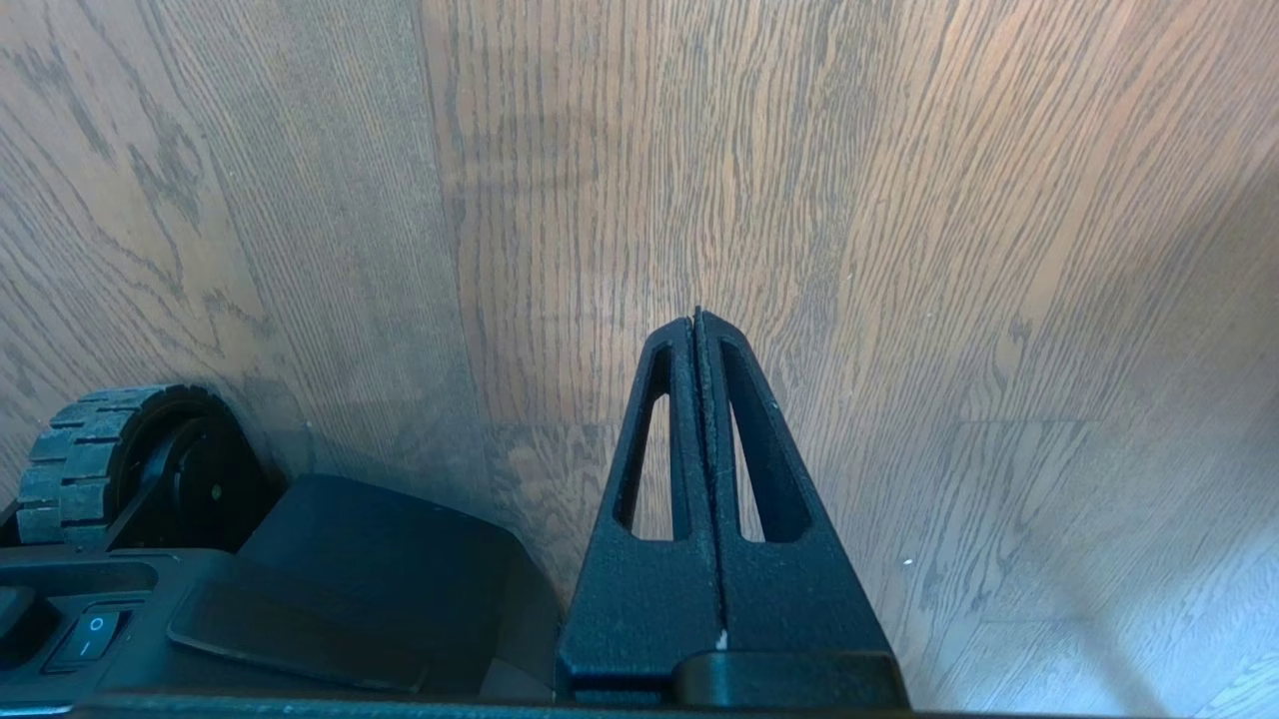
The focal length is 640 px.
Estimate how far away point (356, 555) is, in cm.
41.2
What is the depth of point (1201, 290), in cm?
44.8
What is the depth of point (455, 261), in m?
0.415
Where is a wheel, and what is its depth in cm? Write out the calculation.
Pixel: (91, 452)
Edges: (64, 408), (137, 489)
Size in pixels = √((137 − 64)² + (489 − 408)²) = 109 px
Physical size ≈ 6.8 cm
Distance from the camera = focal length × physical size ÷ size in pixels = 640 × 6.8 ÷ 109 = 39.9 cm
